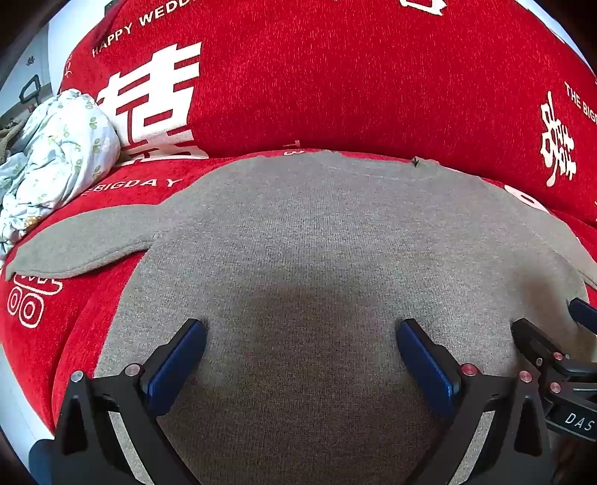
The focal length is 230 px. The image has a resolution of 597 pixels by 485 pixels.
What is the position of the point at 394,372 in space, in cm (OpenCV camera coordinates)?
(4.3, 5.4, 9.0)

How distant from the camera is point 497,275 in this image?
0.406ft

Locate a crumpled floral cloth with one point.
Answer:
(56, 157)

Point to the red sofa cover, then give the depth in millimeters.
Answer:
(336, 75), 258 millimeters

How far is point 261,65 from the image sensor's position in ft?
0.89

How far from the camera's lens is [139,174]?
0.34 m

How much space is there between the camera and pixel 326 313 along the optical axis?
115mm

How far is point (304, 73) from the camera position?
0.872 feet

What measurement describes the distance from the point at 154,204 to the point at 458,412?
359 millimetres

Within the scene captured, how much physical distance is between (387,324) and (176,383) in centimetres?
10.2

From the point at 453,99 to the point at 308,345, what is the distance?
1.258 feet

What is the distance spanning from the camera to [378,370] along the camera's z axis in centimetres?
9.2

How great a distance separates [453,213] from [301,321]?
17.9 cm

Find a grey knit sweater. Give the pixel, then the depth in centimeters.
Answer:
(299, 231), 16.4 centimeters

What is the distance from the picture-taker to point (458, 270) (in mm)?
129

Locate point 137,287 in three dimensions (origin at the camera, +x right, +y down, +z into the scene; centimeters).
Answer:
(-10.5, 2.1, 12.1)

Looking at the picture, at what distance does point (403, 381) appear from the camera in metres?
0.09

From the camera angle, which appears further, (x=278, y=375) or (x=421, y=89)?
(x=421, y=89)

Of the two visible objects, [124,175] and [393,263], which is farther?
[124,175]
